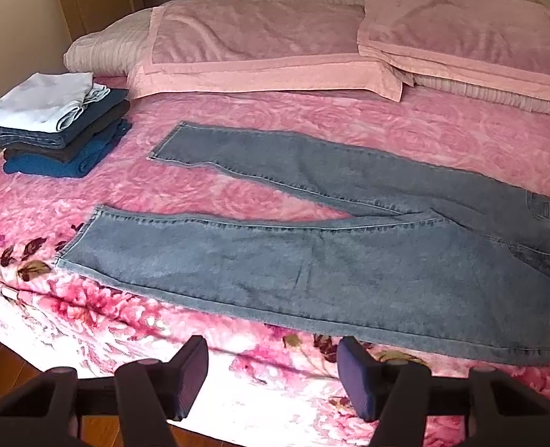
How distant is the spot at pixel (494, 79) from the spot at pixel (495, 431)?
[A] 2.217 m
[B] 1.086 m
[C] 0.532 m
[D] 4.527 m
[B]

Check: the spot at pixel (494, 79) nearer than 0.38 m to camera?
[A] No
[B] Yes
[A]

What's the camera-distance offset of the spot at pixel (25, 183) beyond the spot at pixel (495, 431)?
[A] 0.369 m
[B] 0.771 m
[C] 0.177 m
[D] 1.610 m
[B]

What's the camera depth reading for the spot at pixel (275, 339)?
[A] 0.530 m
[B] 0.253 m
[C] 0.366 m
[A]

